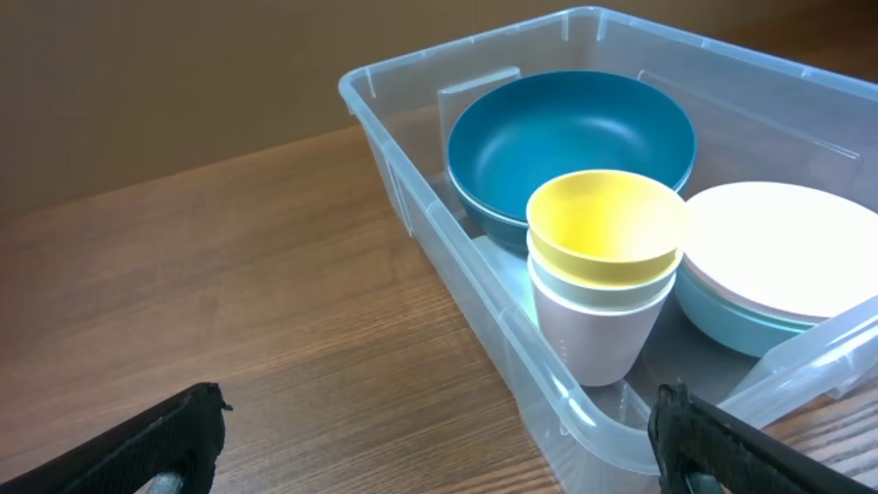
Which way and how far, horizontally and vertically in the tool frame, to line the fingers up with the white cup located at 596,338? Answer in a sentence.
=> You'd move 8.1 centimetres right and 7.1 centimetres down.
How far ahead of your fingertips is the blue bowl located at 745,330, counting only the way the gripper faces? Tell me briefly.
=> 13.3 centimetres or so.
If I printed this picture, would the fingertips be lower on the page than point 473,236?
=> Yes.
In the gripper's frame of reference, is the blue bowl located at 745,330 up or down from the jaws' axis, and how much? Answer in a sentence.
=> It's 7.9 centimetres down in the gripper's frame.
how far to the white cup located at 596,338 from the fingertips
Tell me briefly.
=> Something like 15.8 centimetres.
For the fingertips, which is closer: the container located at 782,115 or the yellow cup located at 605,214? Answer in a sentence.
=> The yellow cup is the nearer one.
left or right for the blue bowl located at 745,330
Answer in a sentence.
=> That's right.
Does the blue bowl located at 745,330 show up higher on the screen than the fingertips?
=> Yes.
